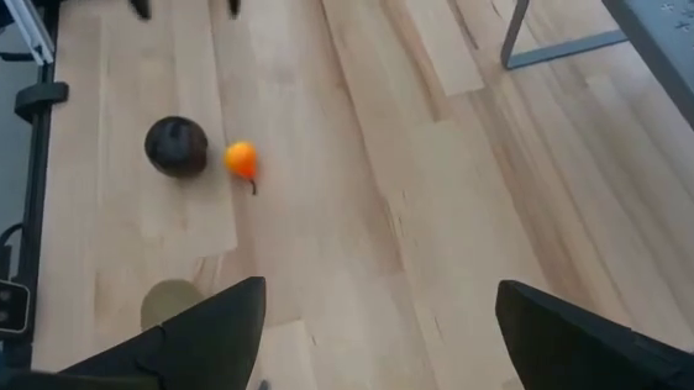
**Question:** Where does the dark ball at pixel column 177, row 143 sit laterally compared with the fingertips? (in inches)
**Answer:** 6.7 inches to the left to line up with the dark ball at pixel column 177, row 143.

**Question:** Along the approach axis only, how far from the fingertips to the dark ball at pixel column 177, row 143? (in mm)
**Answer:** Looks like 272 millimetres.

